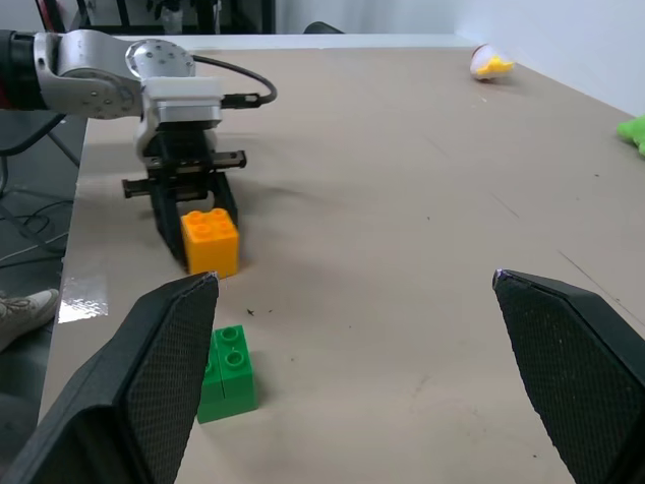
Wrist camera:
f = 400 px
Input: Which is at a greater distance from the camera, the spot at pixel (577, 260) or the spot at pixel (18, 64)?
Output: spot at pixel (577, 260)
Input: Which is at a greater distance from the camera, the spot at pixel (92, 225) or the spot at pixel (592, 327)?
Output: spot at pixel (92, 225)
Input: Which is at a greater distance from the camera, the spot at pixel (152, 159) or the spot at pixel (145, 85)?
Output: spot at pixel (152, 159)
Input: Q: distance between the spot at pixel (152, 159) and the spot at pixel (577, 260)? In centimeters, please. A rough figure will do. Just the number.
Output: 35
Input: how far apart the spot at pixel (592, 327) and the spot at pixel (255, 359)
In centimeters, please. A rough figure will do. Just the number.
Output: 20
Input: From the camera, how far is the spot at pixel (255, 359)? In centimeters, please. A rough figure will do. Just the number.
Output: 24
